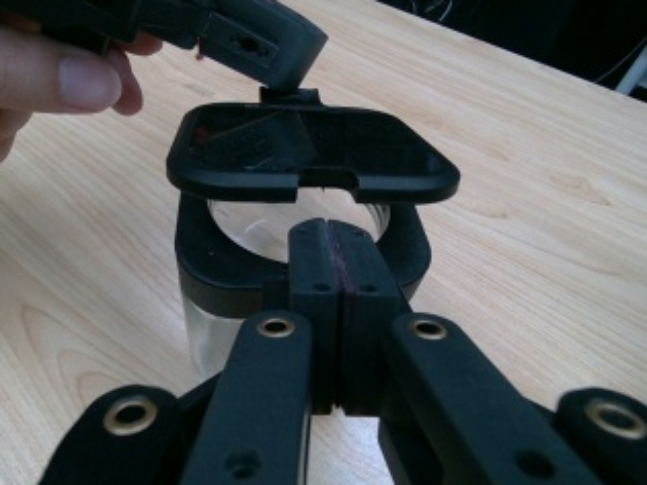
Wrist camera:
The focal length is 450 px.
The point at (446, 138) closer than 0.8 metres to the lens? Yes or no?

yes

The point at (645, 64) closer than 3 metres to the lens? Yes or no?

yes

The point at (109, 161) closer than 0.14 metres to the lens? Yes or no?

no

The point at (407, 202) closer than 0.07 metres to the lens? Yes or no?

no

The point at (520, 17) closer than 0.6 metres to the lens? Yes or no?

no

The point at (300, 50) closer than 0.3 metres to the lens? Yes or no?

yes

